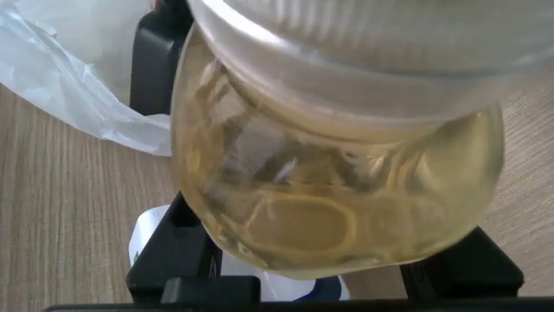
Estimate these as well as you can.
Prompt: Looking at this photo, what's the depth of point column 514, row 147?
Response: Point column 514, row 147 sits about 0.293 meters away.

Prompt: If I'm looking through this camera, how far away is point column 152, row 180?
Response: Roughly 0.219 meters.

Prompt: As seen in the photo, which lies farther from the camera: point column 518, row 146 or point column 50, row 280?
Response: Looks like point column 518, row 146.

Prompt: what is distance of point column 32, row 263 to the camera
Response: About 0.157 meters from the camera.

